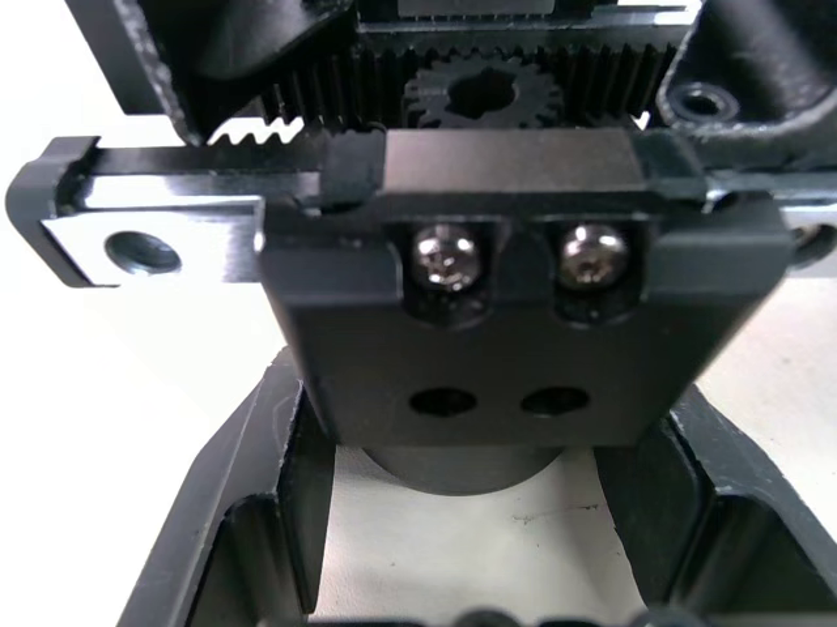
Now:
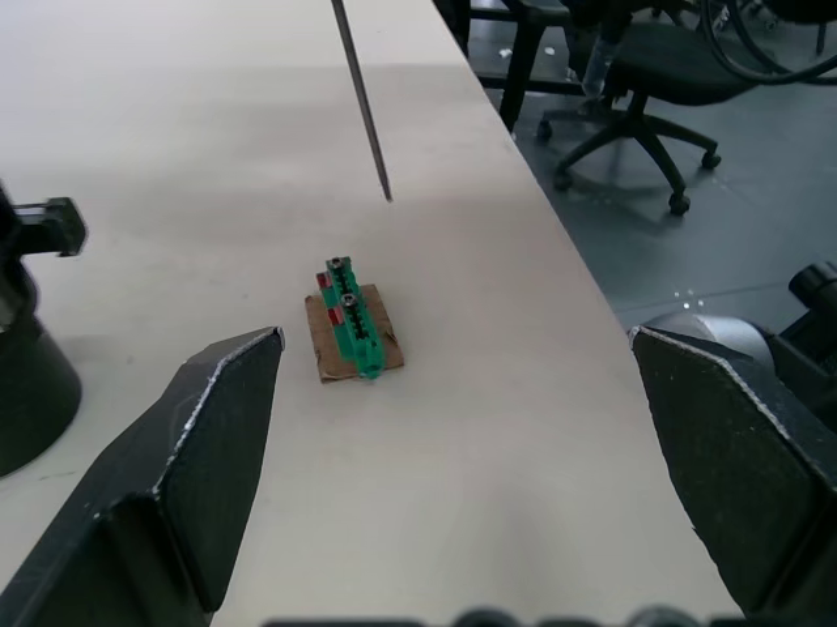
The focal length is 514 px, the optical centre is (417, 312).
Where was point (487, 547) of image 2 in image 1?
out of view
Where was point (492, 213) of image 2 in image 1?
out of view
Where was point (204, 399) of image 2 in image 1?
on the gripper
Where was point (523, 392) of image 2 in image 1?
out of view
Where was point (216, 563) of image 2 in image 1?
on the gripper
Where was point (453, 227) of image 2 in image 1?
out of view
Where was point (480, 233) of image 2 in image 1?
out of view
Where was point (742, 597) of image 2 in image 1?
on the gripper
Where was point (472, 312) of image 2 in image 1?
out of view
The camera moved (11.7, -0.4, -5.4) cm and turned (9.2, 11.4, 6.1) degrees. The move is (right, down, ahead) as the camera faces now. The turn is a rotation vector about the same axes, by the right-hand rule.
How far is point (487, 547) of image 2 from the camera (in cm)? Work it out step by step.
Same point in image 1: out of view, so can't triangulate
Depth by eye ~ 13.2 cm
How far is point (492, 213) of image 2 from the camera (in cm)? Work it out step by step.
Same point in image 1: out of view, so can't triangulate
Depth by eye ~ 23.8 cm
